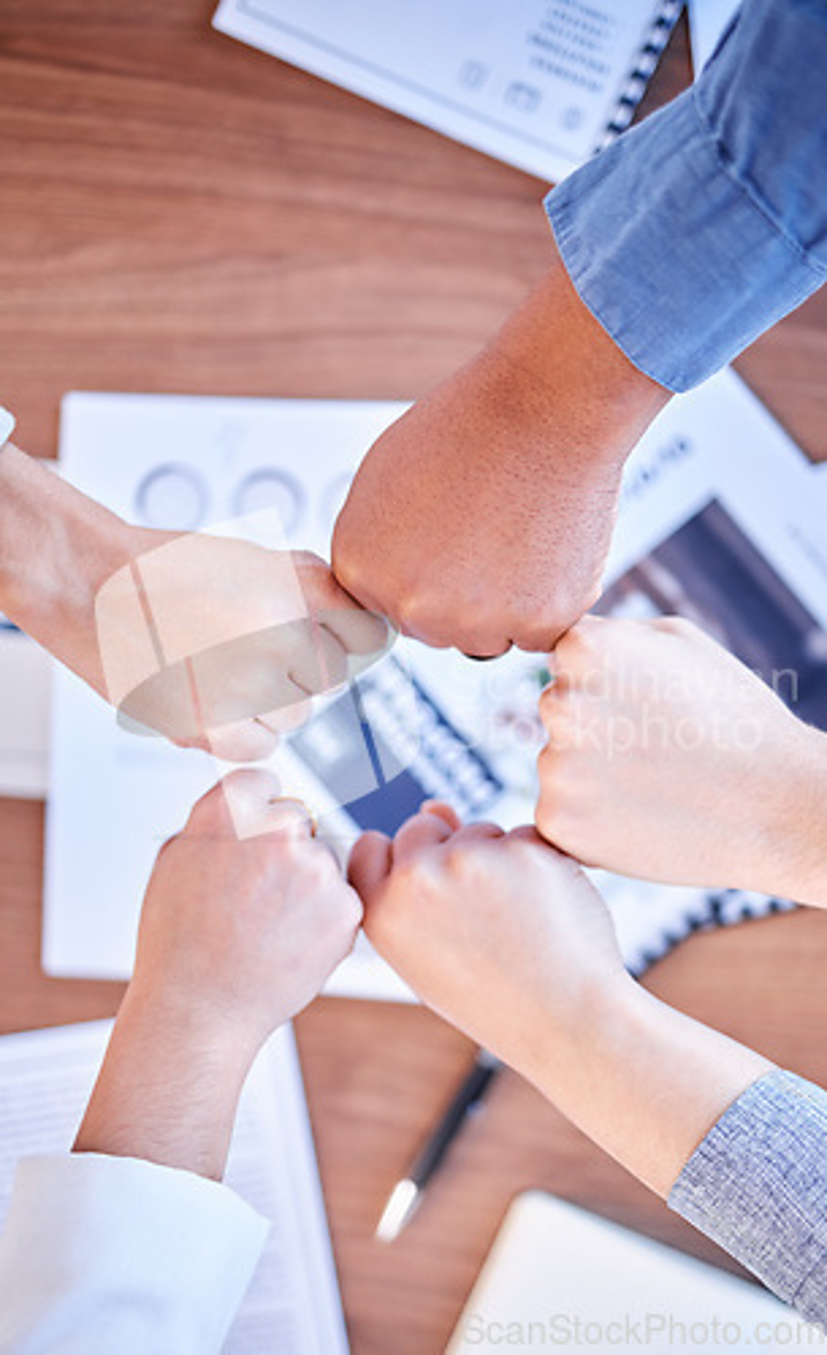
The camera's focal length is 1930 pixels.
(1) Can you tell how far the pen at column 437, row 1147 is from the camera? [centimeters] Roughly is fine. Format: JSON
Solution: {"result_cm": 98}
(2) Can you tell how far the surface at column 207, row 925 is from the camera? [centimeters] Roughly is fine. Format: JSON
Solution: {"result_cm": 97}
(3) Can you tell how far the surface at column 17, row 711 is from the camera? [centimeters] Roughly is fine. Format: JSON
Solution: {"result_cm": 104}
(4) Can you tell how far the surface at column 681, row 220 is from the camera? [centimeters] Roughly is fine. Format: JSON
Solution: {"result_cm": 82}
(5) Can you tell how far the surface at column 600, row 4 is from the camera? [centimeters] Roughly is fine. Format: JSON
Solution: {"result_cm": 105}
